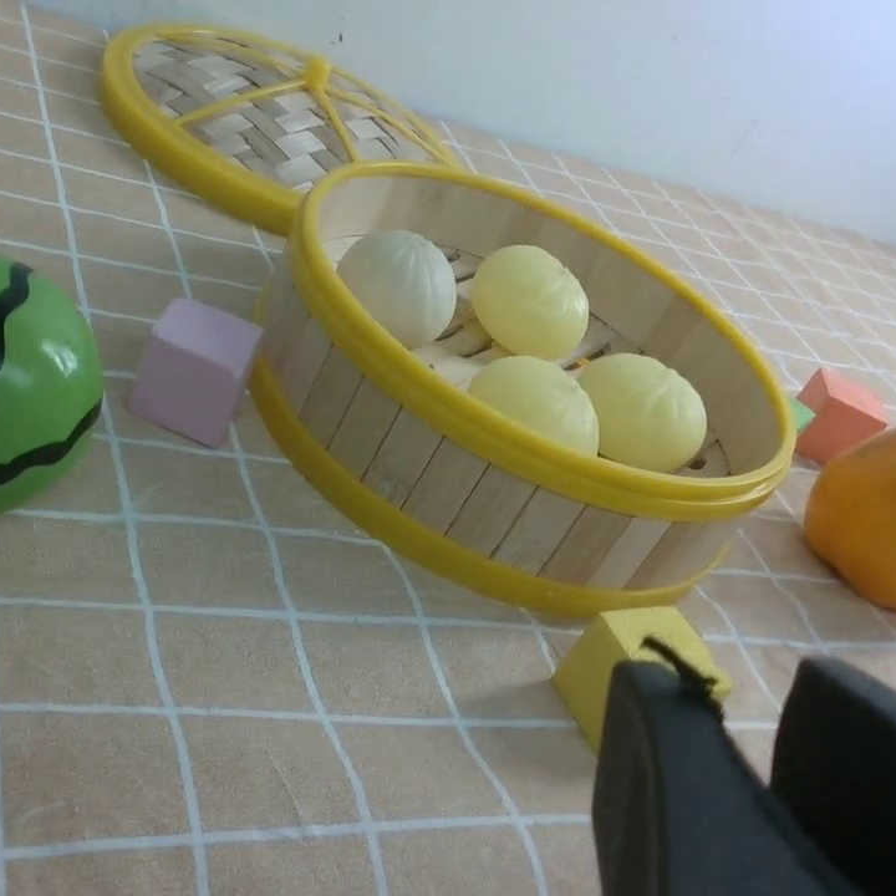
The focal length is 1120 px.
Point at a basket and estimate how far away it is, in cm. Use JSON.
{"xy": [566, 533], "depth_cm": 38.6}
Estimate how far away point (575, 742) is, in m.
0.363
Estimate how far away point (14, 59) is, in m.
0.596
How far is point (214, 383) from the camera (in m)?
0.392
